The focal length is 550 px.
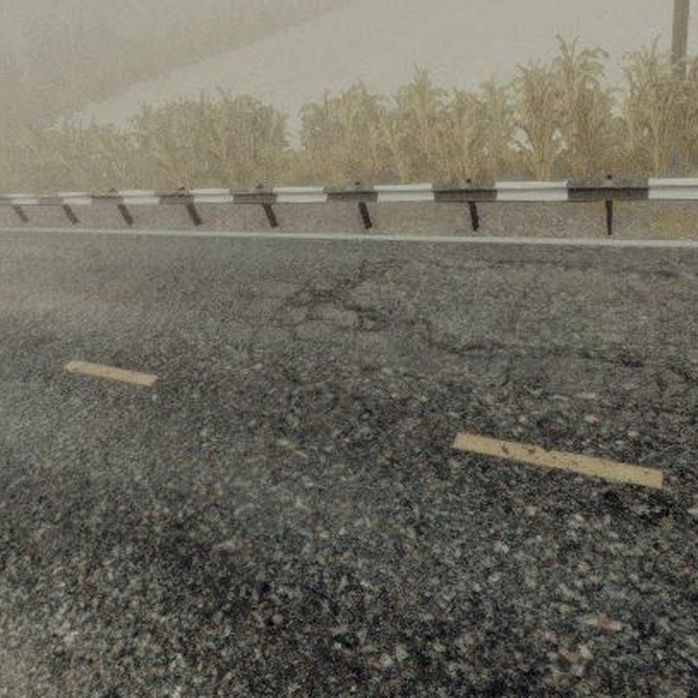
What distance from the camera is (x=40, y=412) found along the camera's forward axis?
7.61 meters

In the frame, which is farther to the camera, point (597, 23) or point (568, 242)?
point (597, 23)

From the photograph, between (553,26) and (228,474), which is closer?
(228,474)

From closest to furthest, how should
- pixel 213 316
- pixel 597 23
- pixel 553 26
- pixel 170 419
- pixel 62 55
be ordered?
pixel 170 419, pixel 213 316, pixel 597 23, pixel 553 26, pixel 62 55

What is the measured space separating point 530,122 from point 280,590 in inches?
282

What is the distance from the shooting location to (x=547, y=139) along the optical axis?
8.26 m

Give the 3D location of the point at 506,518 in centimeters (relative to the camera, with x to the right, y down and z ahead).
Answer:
(131, 136, 466)

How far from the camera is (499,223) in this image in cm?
835

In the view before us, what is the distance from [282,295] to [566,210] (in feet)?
15.1

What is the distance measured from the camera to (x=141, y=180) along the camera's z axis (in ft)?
47.0

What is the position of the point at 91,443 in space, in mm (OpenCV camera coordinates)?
(-2969, 1034, 6870)

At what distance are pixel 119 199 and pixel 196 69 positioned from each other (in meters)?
20.1

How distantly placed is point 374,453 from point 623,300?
3328mm

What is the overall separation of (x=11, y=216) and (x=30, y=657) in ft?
43.5

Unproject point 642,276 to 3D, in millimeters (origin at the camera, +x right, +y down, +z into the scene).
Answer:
(3540, -880, 6308)

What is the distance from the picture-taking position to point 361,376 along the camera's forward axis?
6.36 m

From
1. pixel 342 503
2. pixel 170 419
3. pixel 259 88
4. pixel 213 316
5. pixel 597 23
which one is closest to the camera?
pixel 342 503

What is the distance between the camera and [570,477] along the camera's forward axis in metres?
4.73

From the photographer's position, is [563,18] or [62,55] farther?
[62,55]

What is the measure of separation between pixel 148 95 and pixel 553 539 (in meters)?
28.3

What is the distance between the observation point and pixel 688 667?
3628 millimetres

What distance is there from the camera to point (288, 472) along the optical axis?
5683mm

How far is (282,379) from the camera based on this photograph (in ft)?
22.0
